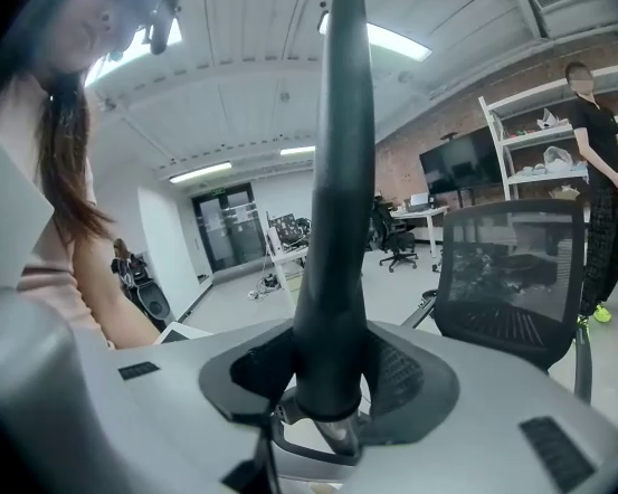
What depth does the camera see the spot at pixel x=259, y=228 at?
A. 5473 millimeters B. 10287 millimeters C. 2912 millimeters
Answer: A
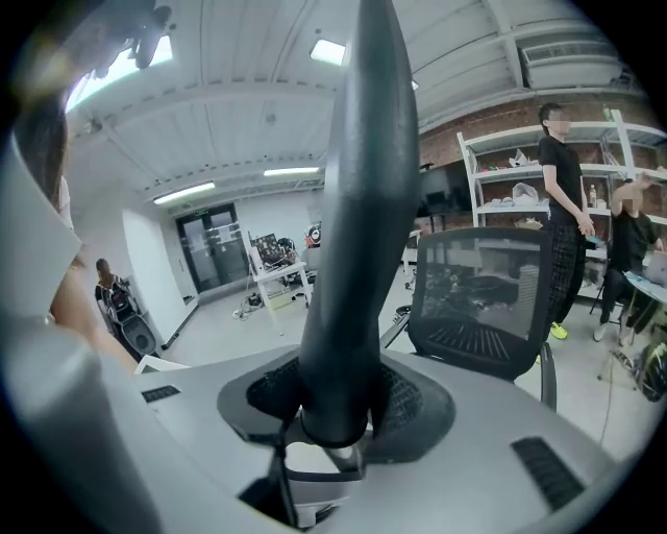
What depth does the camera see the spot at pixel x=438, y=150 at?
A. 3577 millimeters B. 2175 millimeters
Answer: B
